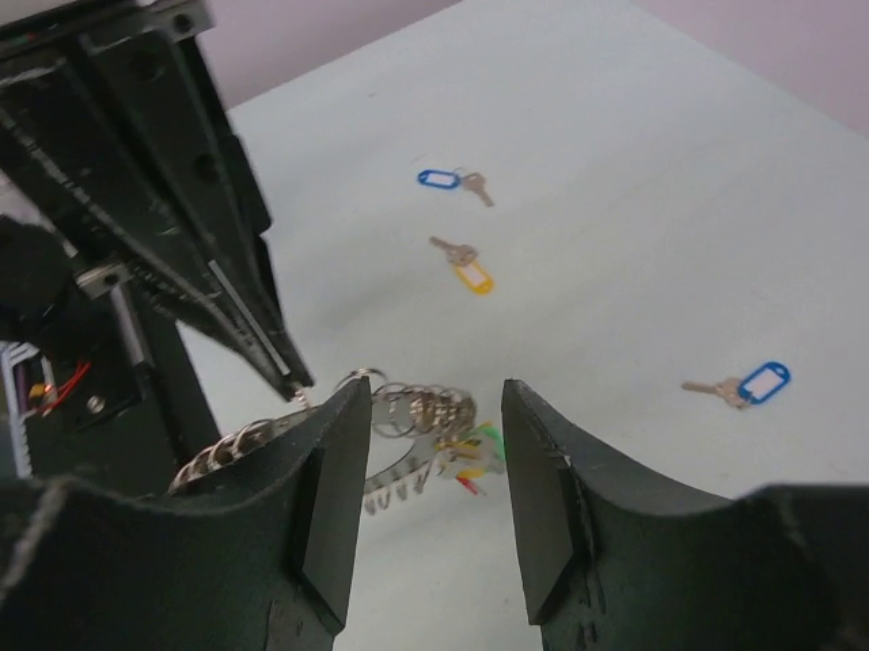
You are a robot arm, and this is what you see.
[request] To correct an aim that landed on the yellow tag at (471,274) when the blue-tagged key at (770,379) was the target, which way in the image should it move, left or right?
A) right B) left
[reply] A
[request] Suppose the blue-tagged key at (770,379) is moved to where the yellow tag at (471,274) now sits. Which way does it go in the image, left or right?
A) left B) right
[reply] A
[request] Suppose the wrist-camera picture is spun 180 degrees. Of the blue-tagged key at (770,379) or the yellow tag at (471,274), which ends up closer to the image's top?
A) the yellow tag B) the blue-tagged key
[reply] B
